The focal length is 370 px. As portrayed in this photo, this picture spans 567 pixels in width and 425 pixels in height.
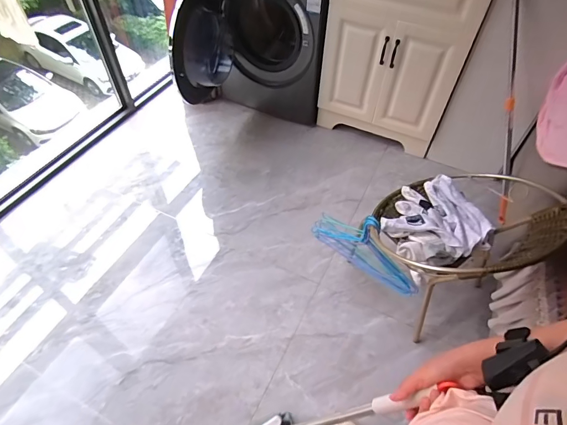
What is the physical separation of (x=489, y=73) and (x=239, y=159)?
1.179m

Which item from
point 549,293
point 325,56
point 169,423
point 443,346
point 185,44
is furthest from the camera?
point 325,56

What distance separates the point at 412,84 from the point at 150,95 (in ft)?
4.528

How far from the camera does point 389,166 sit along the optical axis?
180.5 centimetres

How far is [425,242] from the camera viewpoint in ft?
3.723

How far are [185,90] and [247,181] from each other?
49.7 cm

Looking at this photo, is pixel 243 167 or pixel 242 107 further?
pixel 242 107

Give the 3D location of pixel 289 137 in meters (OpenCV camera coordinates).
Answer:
(0.031, -0.402, 1.974)

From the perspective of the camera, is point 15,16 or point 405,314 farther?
point 15,16

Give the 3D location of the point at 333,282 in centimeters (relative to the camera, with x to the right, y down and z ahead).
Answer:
(19.5, 27.5, 144.5)

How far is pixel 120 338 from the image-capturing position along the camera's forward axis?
4.144ft

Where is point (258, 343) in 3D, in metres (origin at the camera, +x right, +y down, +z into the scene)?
(-0.088, 0.458, 1.288)

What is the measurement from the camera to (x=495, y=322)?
3.494 feet

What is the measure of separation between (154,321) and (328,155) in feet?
3.712

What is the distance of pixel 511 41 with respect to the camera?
145.4 cm

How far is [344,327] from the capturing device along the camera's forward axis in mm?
1344

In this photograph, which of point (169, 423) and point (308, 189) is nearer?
point (169, 423)

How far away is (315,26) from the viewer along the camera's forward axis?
162.8 cm

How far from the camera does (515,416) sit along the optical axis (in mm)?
220

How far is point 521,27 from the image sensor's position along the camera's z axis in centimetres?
141.7

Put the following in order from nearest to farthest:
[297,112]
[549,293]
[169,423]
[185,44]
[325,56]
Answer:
[549,293] < [169,423] < [185,44] < [325,56] < [297,112]

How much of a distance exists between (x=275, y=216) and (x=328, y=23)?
88.6 cm

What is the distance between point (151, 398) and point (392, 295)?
2.980ft
